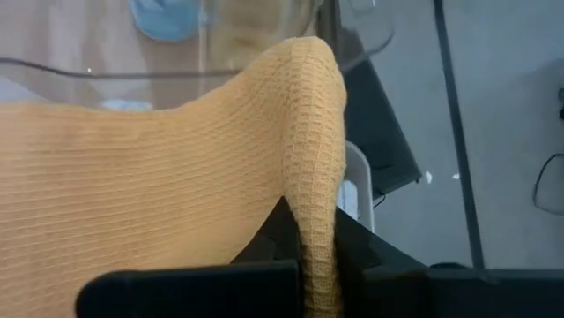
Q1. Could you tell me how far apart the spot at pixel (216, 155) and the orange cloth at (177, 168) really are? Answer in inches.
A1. They're about 0.9in apart.

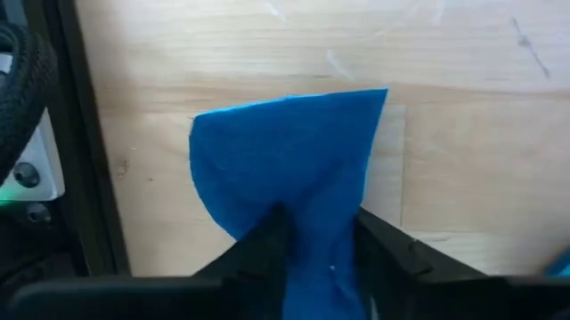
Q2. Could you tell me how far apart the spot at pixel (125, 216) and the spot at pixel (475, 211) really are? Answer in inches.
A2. They're about 6.0in apart.

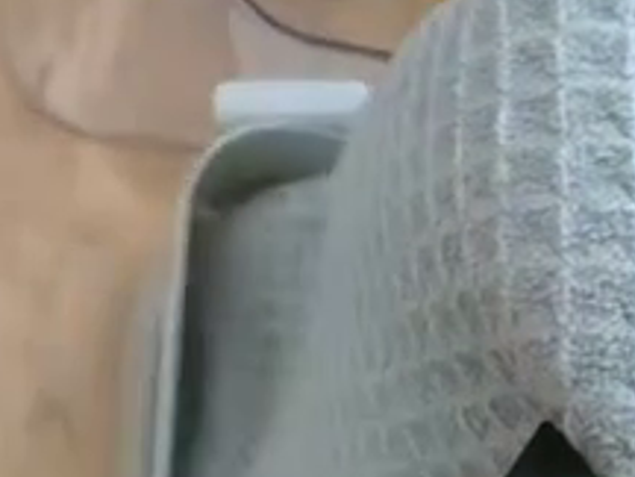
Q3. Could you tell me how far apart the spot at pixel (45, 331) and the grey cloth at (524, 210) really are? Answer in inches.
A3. They're about 7.9in apart.

